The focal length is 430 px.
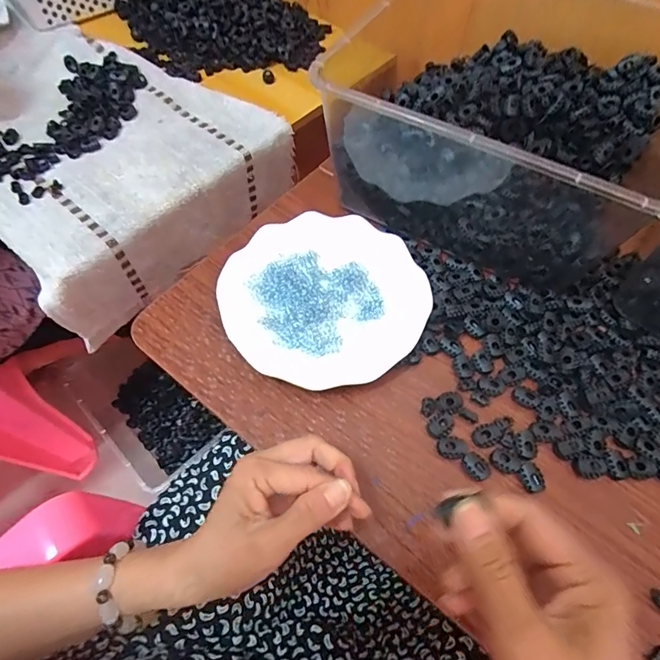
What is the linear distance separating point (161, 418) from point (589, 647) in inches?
32.25

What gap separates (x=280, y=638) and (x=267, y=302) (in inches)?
12.59

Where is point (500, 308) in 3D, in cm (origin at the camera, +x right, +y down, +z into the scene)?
(16.1, -2.0, 40.2)

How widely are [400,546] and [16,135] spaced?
645 mm

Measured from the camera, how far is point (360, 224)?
0.429 m

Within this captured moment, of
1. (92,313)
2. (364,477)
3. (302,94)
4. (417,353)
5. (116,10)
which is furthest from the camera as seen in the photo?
(116,10)

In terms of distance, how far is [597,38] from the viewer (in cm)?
59.9

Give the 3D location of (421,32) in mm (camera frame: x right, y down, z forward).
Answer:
(136, -441, 634)

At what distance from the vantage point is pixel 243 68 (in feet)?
2.112

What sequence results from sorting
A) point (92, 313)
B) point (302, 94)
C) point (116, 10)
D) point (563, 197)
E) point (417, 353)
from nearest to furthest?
1. point (417, 353)
2. point (563, 197)
3. point (92, 313)
4. point (302, 94)
5. point (116, 10)

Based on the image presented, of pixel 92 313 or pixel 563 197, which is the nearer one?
pixel 563 197

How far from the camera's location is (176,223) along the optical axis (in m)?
0.522

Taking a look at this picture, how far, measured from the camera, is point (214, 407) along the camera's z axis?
14.35 inches

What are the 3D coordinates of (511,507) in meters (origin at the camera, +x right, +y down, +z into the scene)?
(0.095, 0.093, 0.223)

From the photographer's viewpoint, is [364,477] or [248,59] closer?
[364,477]

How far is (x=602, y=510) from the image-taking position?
327 mm

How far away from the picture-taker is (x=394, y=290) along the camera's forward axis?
0.407 m

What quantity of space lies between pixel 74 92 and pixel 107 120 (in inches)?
3.36

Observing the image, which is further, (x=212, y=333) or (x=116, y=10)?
(x=116, y=10)

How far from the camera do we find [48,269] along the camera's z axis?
45.8cm

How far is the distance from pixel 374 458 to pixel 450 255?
21.9 centimetres

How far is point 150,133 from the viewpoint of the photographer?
0.567 m

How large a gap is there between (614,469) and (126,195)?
56.3 cm
